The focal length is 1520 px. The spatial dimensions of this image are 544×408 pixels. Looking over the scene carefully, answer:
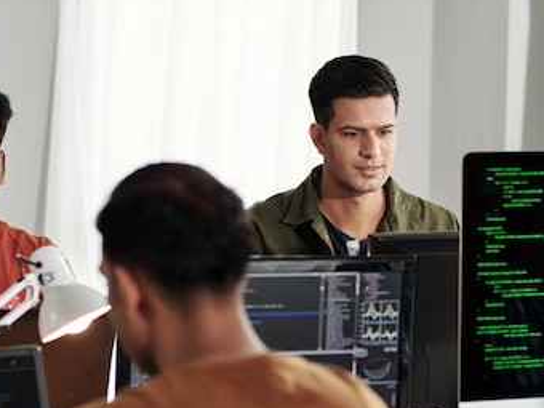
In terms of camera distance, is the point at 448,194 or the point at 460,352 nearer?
the point at 460,352

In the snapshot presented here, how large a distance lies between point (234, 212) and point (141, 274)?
4.7 inches

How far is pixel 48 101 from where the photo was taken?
17.8ft

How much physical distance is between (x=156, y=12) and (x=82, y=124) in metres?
0.47

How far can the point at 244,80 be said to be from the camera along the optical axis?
5.37 meters

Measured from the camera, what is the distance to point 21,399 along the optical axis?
87.2 inches

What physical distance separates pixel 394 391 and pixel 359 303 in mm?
173

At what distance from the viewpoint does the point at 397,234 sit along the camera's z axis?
109 inches

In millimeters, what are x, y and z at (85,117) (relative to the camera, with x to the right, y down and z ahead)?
(-659, -305, 5374)

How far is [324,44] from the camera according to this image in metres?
5.33

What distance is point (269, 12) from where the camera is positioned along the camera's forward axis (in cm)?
536

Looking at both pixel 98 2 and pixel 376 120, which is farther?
pixel 98 2

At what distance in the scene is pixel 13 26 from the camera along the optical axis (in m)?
5.34

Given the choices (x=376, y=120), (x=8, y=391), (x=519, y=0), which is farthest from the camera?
(x=519, y=0)

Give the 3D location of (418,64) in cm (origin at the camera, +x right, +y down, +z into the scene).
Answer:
(50, -47, 517)

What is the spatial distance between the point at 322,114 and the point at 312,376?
197cm

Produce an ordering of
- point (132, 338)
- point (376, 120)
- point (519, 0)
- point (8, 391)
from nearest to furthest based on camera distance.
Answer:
point (132, 338) → point (8, 391) → point (376, 120) → point (519, 0)

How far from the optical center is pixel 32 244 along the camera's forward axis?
3.18m

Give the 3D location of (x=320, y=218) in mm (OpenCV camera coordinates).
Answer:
(110, 33, 3428)

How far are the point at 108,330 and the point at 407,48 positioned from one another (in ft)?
9.38

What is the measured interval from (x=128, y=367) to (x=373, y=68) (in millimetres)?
1248

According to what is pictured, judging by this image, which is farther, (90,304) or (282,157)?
(282,157)

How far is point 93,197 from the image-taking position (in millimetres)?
5424
